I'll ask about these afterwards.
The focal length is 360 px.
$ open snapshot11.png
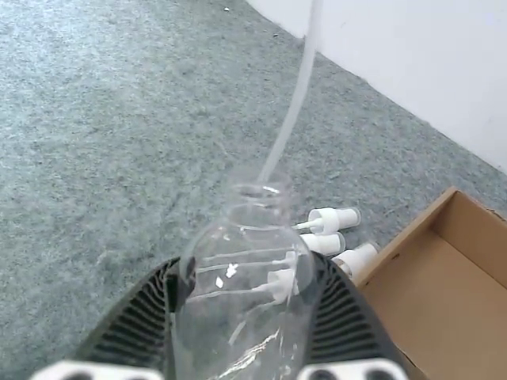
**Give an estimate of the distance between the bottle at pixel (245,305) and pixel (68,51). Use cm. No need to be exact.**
37 cm

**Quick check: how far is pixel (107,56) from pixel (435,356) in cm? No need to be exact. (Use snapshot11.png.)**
41 cm

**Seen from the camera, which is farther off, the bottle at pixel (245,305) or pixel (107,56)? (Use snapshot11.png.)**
pixel (107,56)

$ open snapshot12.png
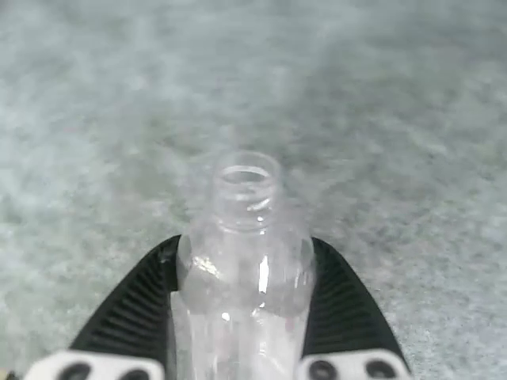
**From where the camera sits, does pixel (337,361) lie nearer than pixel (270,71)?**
yes

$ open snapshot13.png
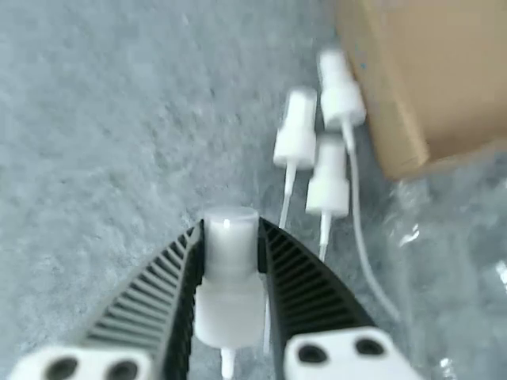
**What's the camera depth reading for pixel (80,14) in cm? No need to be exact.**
25 cm

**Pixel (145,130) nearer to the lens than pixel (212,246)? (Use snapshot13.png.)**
no

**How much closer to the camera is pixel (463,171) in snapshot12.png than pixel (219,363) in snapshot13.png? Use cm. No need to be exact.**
6 cm

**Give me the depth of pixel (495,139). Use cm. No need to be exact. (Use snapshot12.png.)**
13 cm

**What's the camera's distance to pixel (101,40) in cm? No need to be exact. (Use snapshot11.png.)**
39 cm

